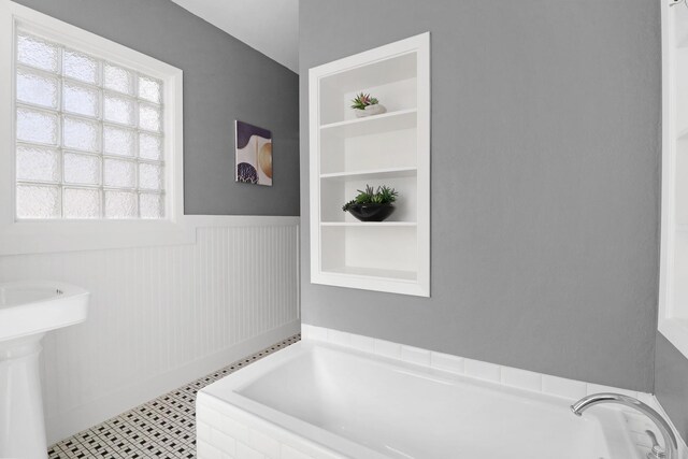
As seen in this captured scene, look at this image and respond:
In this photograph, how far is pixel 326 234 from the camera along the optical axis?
1.88m

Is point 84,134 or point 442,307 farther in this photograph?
point 84,134

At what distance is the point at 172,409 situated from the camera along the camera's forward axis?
2.18 metres

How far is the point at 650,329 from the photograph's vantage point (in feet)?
3.63

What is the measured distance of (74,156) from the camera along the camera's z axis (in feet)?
6.44

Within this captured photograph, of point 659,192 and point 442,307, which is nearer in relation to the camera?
point 659,192

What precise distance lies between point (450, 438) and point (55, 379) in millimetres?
2023

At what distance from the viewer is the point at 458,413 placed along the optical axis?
135 centimetres

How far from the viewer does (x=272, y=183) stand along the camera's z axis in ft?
10.6

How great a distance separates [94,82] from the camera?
6.68ft

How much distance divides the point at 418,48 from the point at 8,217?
209 cm

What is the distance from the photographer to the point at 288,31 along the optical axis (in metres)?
2.79

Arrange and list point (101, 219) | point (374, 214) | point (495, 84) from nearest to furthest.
point (495, 84)
point (374, 214)
point (101, 219)

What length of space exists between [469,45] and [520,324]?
3.68ft

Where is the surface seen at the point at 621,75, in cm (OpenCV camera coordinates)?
(91, -50, 112)

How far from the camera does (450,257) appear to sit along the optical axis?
1.45m

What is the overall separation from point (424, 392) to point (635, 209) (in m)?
1.02

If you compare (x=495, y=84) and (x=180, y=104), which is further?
(x=180, y=104)

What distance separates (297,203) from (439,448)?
2.62m

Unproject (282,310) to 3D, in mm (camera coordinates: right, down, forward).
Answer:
(-605, 789, 3346)

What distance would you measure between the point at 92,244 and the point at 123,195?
0.38m

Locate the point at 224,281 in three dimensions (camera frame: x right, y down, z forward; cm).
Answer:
(-97, 42, 277)

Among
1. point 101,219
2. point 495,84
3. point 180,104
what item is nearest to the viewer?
point 495,84
